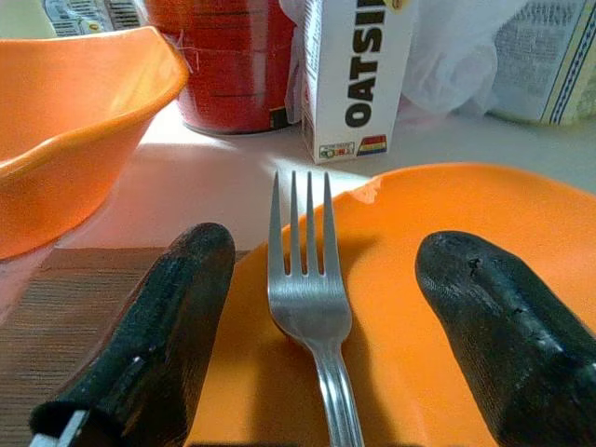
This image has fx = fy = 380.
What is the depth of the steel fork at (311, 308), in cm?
11.8
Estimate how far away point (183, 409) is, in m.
0.067
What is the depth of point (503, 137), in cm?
23.0
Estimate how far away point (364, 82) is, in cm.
18.7
